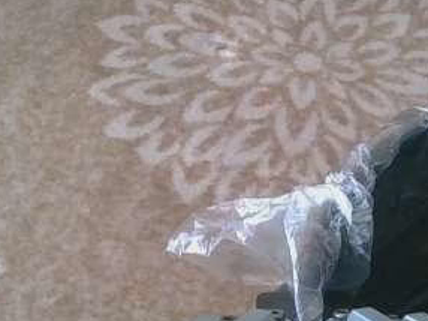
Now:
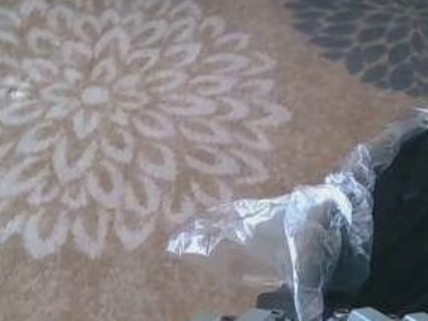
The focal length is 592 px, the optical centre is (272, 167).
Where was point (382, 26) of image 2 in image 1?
out of view
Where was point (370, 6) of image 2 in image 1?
out of view
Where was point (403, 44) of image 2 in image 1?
out of view
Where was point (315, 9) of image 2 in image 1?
out of view
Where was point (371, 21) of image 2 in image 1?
out of view
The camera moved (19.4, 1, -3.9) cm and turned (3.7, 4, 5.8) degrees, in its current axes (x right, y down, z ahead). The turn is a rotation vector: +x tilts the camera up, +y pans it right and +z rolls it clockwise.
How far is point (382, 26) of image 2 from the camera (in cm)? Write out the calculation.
Same point in image 1: out of view, so can't triangulate
Depth by eye ≈ 85.4 cm
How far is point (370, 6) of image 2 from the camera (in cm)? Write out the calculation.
Same point in image 1: out of view, so can't triangulate
Depth by eye ≈ 88.2 cm
